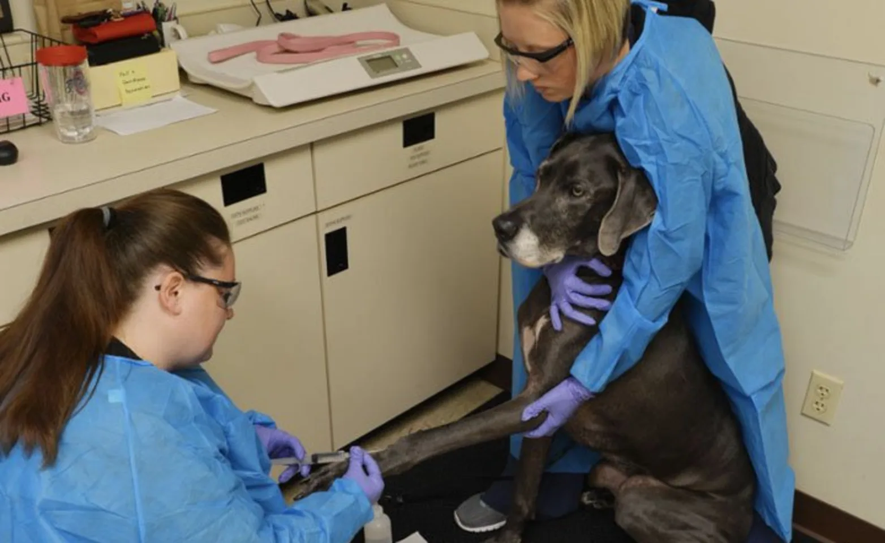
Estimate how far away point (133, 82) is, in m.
1.896
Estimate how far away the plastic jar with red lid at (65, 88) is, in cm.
171.4
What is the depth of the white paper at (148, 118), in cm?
182.2
